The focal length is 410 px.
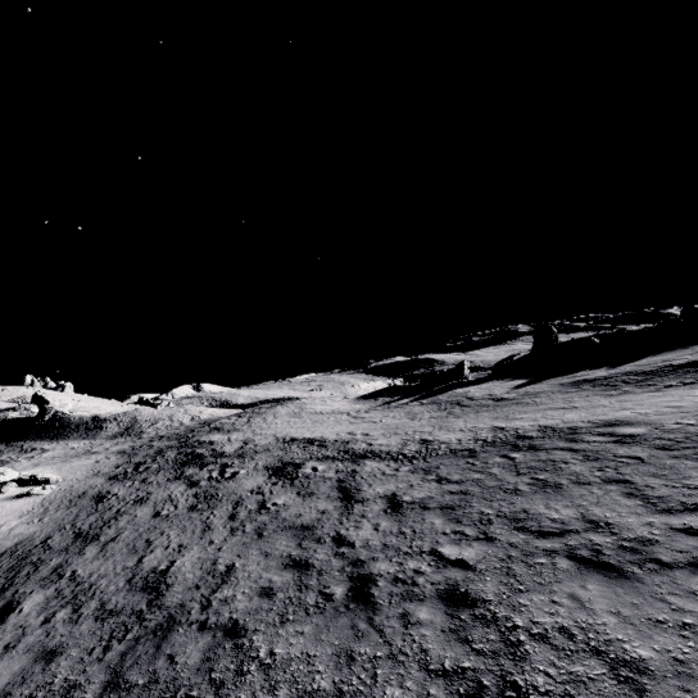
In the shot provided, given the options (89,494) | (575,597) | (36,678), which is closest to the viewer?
(575,597)

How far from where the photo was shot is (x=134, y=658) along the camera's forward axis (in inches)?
300

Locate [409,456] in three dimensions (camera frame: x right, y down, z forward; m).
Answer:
(2.67, 4.72, 17.49)

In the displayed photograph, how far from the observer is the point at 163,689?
6.51m

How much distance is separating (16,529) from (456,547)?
747 inches

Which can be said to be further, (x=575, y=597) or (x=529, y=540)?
(x=529, y=540)

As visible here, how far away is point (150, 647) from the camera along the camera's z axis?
7.83 meters

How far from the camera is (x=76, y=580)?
12.1m

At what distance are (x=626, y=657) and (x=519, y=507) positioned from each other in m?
5.01

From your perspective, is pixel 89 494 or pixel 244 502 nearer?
pixel 244 502

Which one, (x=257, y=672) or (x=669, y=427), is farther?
(x=669, y=427)

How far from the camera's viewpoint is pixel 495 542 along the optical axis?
8251 millimetres

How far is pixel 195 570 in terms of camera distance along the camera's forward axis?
10837mm

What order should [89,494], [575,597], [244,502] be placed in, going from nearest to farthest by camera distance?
[575,597], [244,502], [89,494]

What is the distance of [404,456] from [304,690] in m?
12.4

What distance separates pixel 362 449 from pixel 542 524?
12.4 metres

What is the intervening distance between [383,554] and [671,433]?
10.3m

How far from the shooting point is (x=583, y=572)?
6497 millimetres

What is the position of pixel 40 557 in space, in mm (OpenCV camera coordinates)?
(-10507, 7217, 14471)

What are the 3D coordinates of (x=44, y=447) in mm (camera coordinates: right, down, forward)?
(-31641, 10499, 44360)

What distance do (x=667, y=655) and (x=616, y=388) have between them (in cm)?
2316

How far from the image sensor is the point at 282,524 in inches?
490

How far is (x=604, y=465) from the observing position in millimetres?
11091
